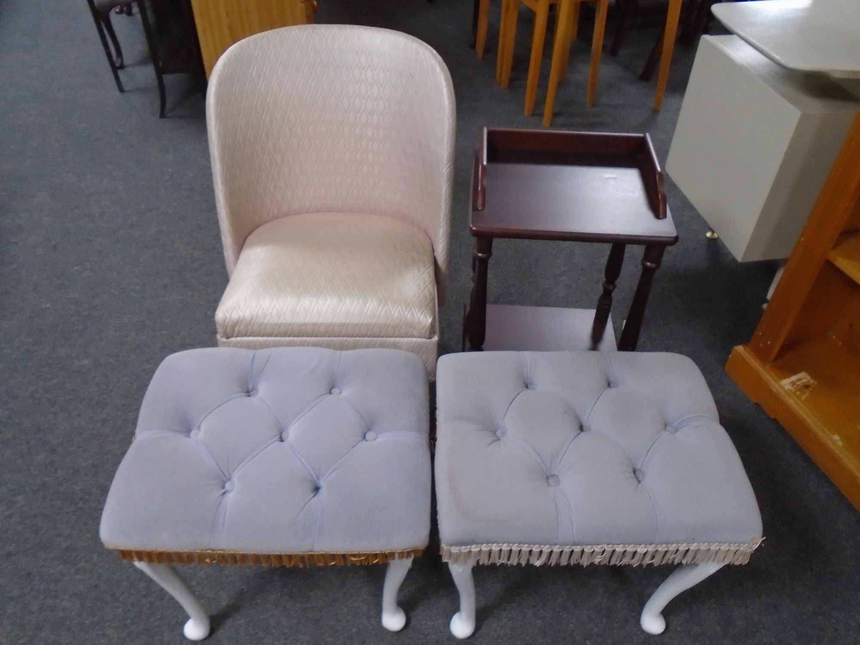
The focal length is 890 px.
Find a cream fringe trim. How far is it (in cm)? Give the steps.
Location: (599, 554)
Endpoints: (442, 554), (751, 554)
Apparent size = 751 − 442 = 309 px
Physical size ≈ 47.6 cm
Distance from the camera = focal length × physical size ÷ apparent size = 890 × 47.6 ÷ 309 = 137.1 cm
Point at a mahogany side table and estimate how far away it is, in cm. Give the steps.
Location: (564, 212)
Endpoints: (524, 348), (595, 133)
Apparent size = √((595 − 524)² + (348 − 133)²) = 226 px
Physical size ≈ 42.7 cm
Distance from the camera = focal length × physical size ÷ apparent size = 890 × 42.7 ÷ 226 = 168.2 cm
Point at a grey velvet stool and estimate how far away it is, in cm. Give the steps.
Location: (276, 466)
Endpoints: (108, 494), (425, 443)
Apparent size = √((425 − 108)² + (494 − 443)²) = 321 px
Physical size ≈ 50.7 cm
Distance from the camera = focal length × physical size ÷ apparent size = 890 × 50.7 ÷ 321 = 140.6 cm
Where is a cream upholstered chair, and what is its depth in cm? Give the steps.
Location: (333, 187)
Endpoints: (325, 25), (338, 347)
Apparent size = √((338 − 325)² + (347 − 25)²) = 322 px
Physical size ≈ 63.6 cm
Distance from the camera = focal length × physical size ÷ apparent size = 890 × 63.6 ÷ 322 = 175.8 cm
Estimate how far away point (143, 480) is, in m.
1.38
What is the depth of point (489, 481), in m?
1.38
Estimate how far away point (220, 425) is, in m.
1.45
